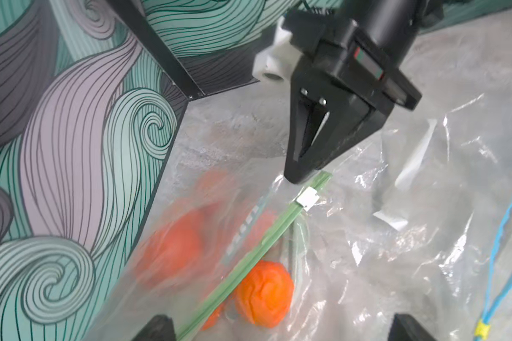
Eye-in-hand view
**right shift needed to reach the orange @ (263, 293)? Return a boolean.**
False

**How far in front of the end effector tip, along its axis, is the orange @ (263, 293)? Roughly is fine. Reply in plain English.**
Approx. 171 mm.

